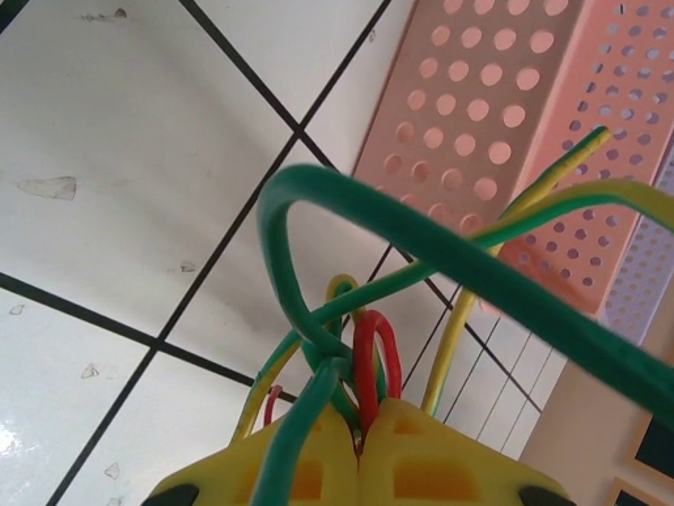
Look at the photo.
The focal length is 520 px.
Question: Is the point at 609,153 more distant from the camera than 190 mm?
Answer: Yes.

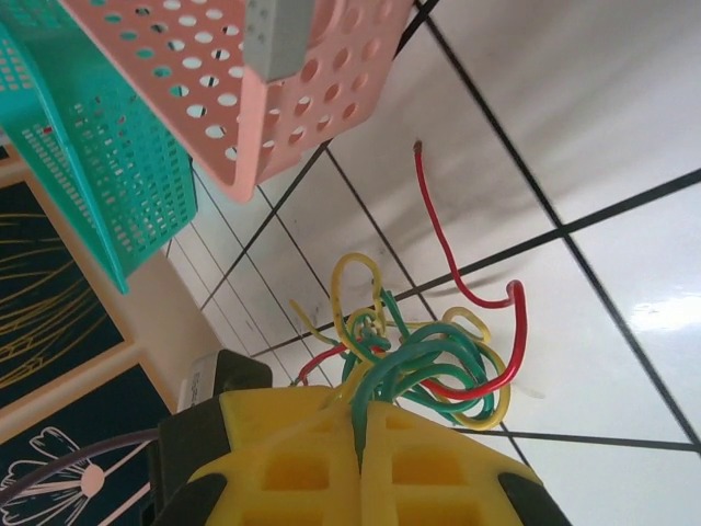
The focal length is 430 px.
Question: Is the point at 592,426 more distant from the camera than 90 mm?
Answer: Yes.

